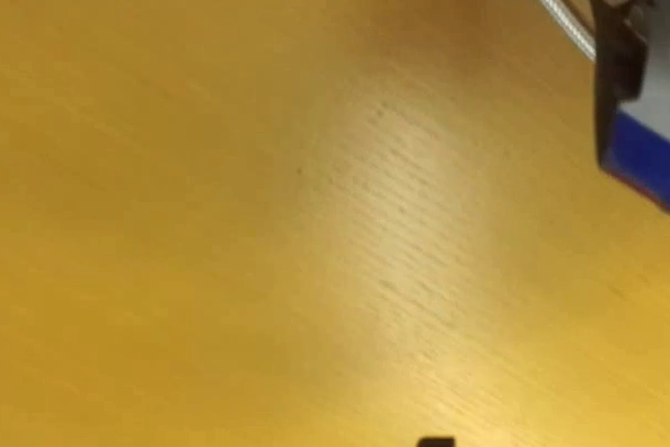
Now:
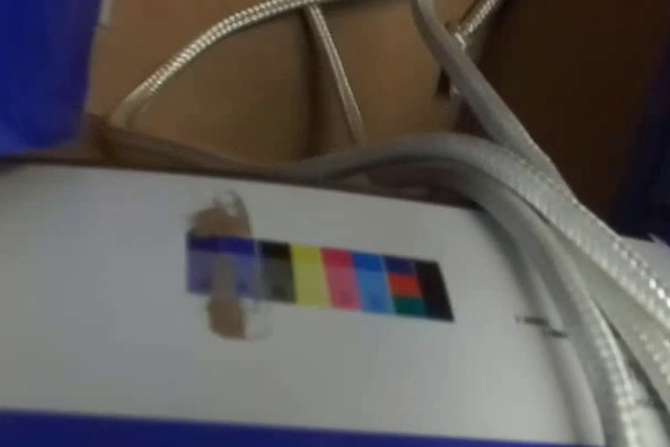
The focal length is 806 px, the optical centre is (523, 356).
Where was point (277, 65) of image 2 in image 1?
out of view
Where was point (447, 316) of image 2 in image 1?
out of view
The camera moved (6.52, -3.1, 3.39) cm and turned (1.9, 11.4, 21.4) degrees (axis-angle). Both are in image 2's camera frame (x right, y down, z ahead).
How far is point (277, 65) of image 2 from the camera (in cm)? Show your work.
In image 1: out of view, so can't triangulate
Estimated depth ≈ 29.1 cm
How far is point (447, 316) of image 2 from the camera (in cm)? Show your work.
In image 1: out of view, so can't triangulate
Estimated depth ≈ 13.2 cm
